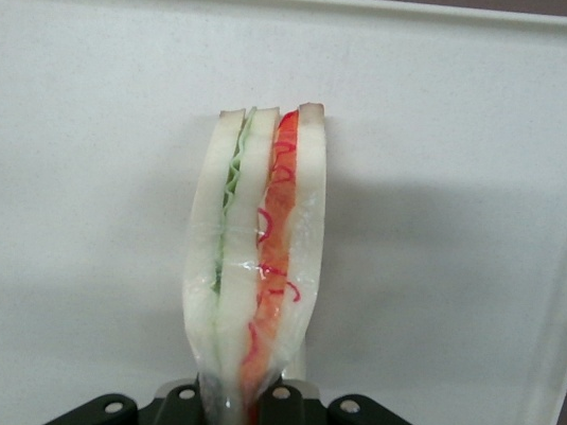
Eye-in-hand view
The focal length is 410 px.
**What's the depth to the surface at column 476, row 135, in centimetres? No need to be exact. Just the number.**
21

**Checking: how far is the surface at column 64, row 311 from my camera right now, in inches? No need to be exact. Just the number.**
9

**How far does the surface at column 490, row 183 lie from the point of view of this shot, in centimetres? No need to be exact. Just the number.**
21

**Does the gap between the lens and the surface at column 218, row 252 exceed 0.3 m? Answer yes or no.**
No.

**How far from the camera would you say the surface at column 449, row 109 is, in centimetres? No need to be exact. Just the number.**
21

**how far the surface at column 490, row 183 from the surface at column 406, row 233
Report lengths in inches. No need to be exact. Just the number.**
2

